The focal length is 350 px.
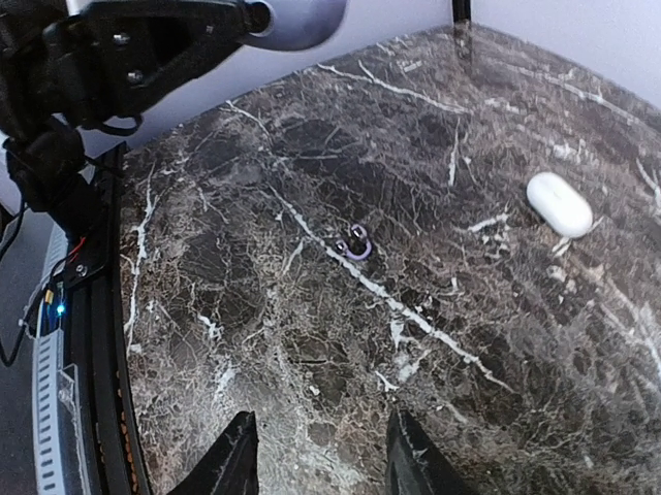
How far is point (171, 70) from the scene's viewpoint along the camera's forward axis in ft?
0.458

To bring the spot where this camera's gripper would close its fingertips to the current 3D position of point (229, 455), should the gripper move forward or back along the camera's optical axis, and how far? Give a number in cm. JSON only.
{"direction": "back", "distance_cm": 2.6}

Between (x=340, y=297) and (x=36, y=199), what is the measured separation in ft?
1.086

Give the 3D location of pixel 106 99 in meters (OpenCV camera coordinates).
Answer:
(-0.111, -0.077, 0.150)

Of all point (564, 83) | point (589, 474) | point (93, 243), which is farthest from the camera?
point (564, 83)

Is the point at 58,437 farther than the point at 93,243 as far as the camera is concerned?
No

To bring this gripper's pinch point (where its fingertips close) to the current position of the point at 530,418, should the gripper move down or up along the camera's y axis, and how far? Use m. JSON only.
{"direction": "down", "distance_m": 0.050}

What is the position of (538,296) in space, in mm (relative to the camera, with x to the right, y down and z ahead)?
(154, 34, 217)

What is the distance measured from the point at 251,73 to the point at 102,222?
13.26 inches

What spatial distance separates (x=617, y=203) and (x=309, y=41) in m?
0.303

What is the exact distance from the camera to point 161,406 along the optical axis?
226 mm

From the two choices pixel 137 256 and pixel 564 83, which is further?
pixel 564 83

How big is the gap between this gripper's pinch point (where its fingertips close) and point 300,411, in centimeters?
12.5

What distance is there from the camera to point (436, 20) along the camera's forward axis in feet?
2.036

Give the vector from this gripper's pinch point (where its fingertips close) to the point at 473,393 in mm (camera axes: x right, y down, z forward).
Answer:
(93, 36, 96)

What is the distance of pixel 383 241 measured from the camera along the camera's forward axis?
0.277 metres

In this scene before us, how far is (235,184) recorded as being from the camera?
0.367m

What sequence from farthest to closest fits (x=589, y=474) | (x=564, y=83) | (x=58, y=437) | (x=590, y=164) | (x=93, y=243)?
1. (x=564, y=83)
2. (x=93, y=243)
3. (x=590, y=164)
4. (x=58, y=437)
5. (x=589, y=474)

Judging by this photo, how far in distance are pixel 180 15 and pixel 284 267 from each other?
202 mm

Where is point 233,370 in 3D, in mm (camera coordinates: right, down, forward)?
(-61, 86, 235)

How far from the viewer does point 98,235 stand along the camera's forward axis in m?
0.357

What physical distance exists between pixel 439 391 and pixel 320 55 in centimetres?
57.9

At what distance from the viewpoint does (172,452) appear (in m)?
0.202

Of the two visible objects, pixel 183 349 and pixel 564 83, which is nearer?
pixel 183 349

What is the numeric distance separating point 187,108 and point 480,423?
57.0 cm

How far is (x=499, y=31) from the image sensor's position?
523 millimetres

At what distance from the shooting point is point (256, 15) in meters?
0.122
